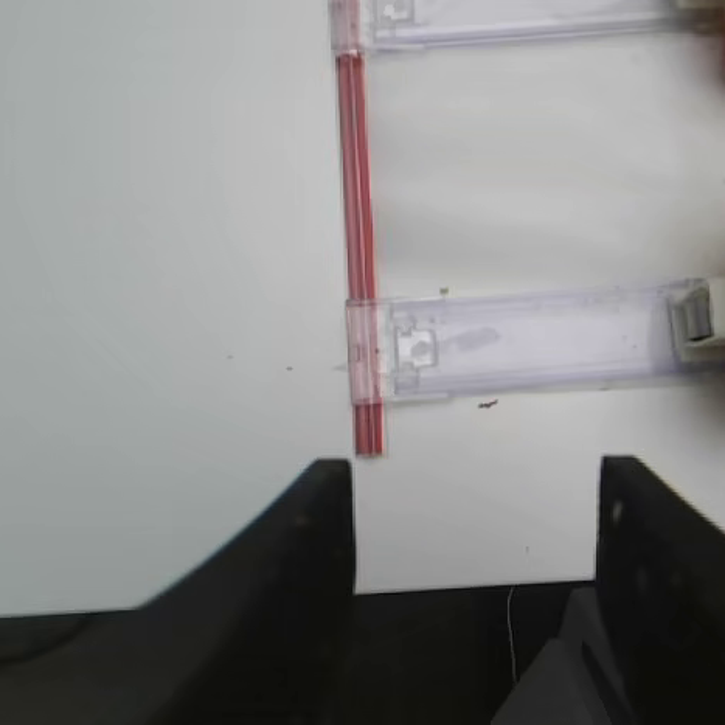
Is the red strip rightward of where the gripper currently is?
no
How far forward, along the gripper's axis, is the red strip from the tips of the jaws (cm)? Round it. Digits only.
15
